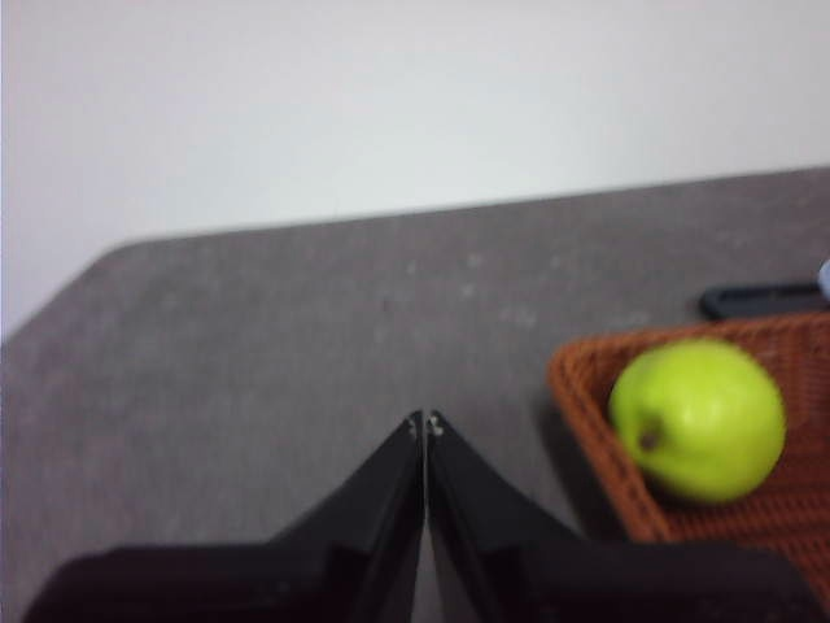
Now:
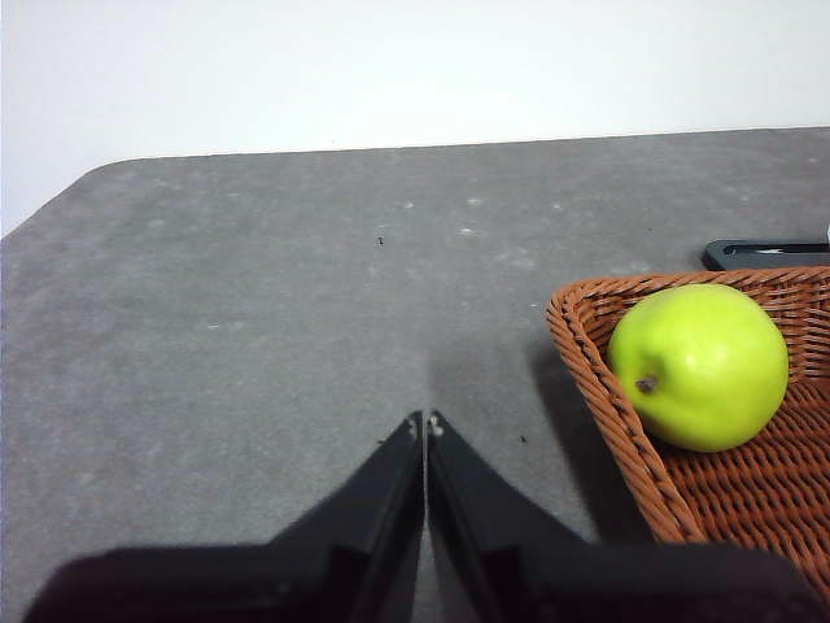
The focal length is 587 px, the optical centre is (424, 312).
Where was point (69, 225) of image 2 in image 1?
[86, 305]
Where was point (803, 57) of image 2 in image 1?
[784, 105]
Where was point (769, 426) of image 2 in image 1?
[769, 477]
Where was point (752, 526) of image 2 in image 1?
hidden
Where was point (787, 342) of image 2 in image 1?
[784, 391]
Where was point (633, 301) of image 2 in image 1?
[630, 359]
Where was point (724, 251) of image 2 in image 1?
[719, 298]
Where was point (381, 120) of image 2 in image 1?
[382, 187]
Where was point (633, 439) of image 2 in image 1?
[636, 496]
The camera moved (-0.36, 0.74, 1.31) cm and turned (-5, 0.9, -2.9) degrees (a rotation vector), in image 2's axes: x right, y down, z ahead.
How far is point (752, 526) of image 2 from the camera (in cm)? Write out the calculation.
Match in image 1: hidden, so can't triangulate
Estimated depth ≈ 23.6 cm
